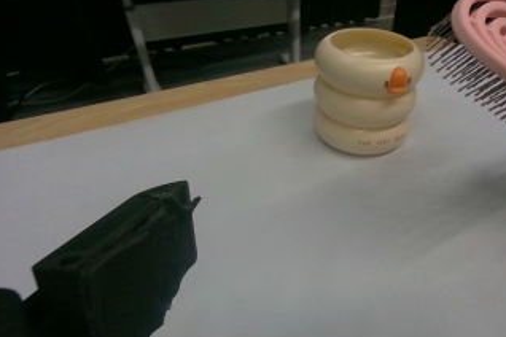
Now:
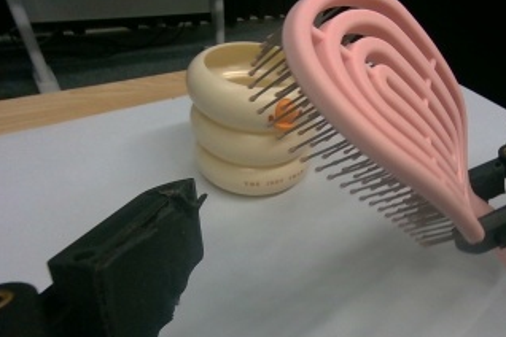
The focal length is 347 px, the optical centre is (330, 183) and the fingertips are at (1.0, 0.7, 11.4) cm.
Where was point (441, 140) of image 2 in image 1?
out of view
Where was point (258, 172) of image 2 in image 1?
[370, 133]
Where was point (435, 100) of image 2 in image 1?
out of view
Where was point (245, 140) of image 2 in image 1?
[362, 105]
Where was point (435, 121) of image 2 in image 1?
out of view
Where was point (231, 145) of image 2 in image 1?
[350, 110]
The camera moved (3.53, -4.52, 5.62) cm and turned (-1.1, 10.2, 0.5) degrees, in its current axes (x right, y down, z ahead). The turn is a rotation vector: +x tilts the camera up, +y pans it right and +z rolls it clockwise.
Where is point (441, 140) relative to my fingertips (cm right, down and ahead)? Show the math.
Same point in image 1: out of view, so can't triangulate
Depth by eye: about 13.5 cm
Right of the camera = (x - centre x) * depth / focal length = (441 - 330) * 13.5 / 347 = 4.3 cm
Down from the camera = (y - centre y) * depth / focal length = (140 - 183) * 13.5 / 347 = -1.7 cm
From the fingertips = (right, down, depth) - fingertips = (4.3, -1.7, 13.5) - (1.0, 0.7, 11.4) = (3.3, -2.4, 2.1) cm
If I closed now, would that point be between the fingertips? no
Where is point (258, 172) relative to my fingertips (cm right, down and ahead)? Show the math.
Same point in image 1: (370, 133)
Lens distortion: small
Without the rotation = (370, 133) rotated by (1.1, -10.2, -0.5) degrees = (308, 126)
Disparity in x = 308 - 258 = 50 px
Pixels from centre = 308 - 330 = -22 px
Depth = (focal length * move right - pixels from centre * move ahead) / disparity = (347 * 3.53 - (-22) * 5.62) / 50 = (1224.91 - (-123.64)) / 50 = 1348.55 / 50 = 27.0 cm
Right of the camera = (x - centre x) * depth / focal length = (258 - 330) * 27.0 / 347 = -5.6 cm
Down from the camera = (y - centre y) * depth / focal length = (172 - 183) * 27.0 / 347 = -0.9 cm
From the fingertips = (right, down, depth) - fingertips = (-5.6, -0.9, 27.0) - (1.0, 0.7, 11.4) = (-6.6, -1.6, 15.6) cm
If I closed now, would that point be between the fingertips? no
